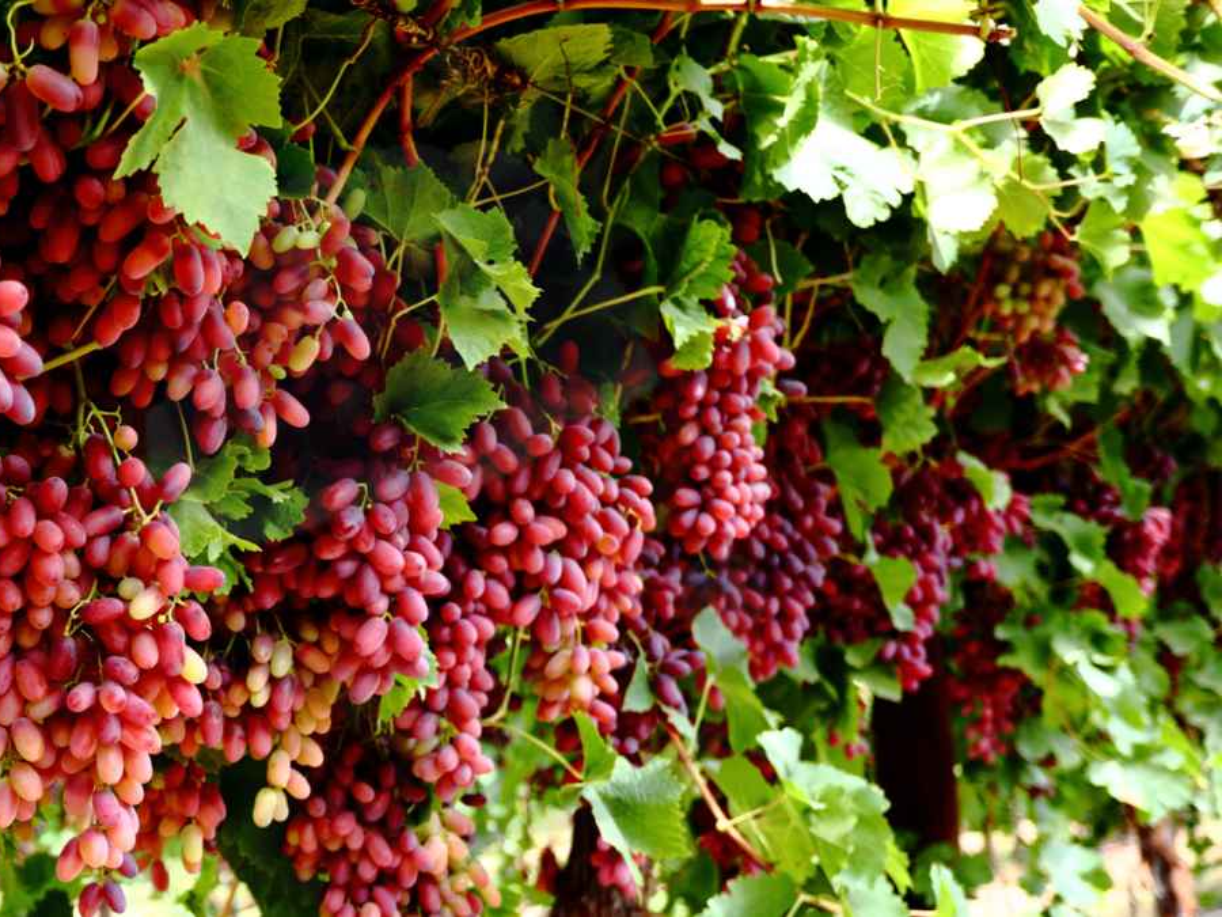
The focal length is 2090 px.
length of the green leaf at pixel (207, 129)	0.109 m.
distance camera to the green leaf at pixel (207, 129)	1.039 m.
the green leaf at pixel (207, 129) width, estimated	0.078 m.
